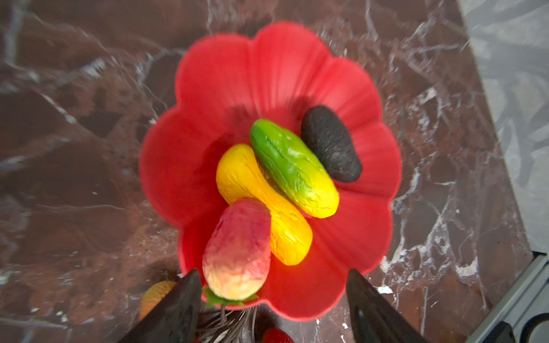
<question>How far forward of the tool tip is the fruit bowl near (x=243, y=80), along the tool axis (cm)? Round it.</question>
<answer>I'd say 15 centimeters.</answer>
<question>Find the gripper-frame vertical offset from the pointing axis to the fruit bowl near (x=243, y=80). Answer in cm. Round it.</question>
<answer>Shift 8 centimeters up.</answer>
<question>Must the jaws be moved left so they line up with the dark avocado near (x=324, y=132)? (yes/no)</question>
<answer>No</answer>
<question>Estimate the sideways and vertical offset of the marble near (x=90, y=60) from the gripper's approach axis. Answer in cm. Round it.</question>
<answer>Go 16 centimeters to the left and 9 centimeters up.</answer>
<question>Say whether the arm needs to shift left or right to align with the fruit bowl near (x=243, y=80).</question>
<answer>I'd say left.</answer>
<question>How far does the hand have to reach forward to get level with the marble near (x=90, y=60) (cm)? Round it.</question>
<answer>14 centimeters in the pointing direction.</answer>
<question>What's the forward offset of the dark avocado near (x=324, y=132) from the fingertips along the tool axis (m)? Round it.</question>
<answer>Approx. 0.13 meters.</answer>
